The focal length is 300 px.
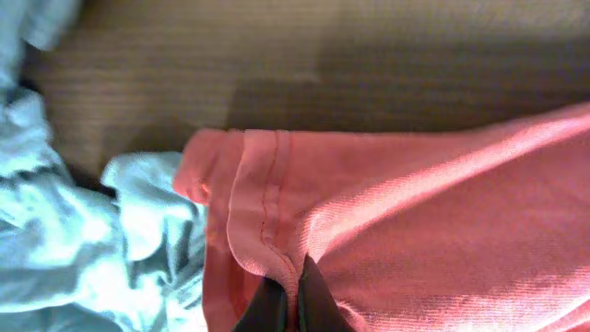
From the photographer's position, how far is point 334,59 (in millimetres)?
158

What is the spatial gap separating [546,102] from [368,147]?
0.10 metres

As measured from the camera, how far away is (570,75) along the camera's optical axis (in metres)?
0.15

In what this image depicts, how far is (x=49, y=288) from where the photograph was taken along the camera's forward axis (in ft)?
0.59

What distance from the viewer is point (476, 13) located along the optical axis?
0.481 feet

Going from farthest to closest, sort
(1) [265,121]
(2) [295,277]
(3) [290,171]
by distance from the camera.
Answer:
(1) [265,121] → (3) [290,171] → (2) [295,277]

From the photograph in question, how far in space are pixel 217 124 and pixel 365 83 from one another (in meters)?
0.09

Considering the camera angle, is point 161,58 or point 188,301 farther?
point 188,301

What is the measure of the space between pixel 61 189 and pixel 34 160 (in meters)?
0.02

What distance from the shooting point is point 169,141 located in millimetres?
178

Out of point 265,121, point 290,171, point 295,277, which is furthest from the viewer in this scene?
point 265,121

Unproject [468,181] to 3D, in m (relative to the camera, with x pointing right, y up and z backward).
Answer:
(0.087, -0.007, -0.150)

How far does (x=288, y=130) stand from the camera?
170 mm

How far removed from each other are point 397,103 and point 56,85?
0.20m

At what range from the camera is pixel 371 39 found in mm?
154

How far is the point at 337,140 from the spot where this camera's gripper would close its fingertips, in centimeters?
8.3

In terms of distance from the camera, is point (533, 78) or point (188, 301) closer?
point (533, 78)

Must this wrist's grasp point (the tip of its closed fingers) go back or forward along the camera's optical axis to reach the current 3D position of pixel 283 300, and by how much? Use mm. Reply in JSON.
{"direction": "back", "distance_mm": 28}

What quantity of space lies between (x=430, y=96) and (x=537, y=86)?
2.09 inches

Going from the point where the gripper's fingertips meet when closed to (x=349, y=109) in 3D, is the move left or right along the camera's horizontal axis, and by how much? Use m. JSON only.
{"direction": "right", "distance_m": 0.030}

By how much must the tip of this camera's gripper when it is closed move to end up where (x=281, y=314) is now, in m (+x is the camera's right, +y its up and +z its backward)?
(-0.002, 0.003, 0.033)

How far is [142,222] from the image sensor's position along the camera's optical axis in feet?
0.58

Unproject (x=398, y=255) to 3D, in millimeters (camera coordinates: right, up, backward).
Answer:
(48, -42, -140)

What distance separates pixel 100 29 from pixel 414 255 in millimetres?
205

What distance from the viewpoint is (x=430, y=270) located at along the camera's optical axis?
13.8 cm

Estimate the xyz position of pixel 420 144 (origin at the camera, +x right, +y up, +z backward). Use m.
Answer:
(0.065, 0.012, -0.156)
